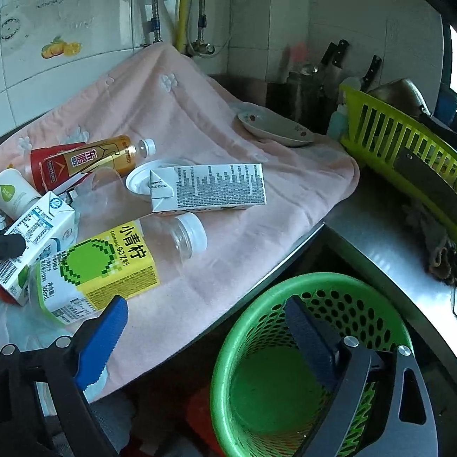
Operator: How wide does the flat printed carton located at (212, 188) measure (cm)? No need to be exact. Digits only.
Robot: 4
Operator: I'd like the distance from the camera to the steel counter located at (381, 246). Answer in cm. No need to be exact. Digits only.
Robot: 23
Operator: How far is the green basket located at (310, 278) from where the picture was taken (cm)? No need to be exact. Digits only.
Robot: 24
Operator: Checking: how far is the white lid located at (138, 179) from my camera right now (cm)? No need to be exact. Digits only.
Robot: 29
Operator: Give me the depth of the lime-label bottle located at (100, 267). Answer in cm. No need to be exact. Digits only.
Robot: 15
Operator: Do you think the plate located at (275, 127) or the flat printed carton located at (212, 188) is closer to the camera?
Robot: flat printed carton
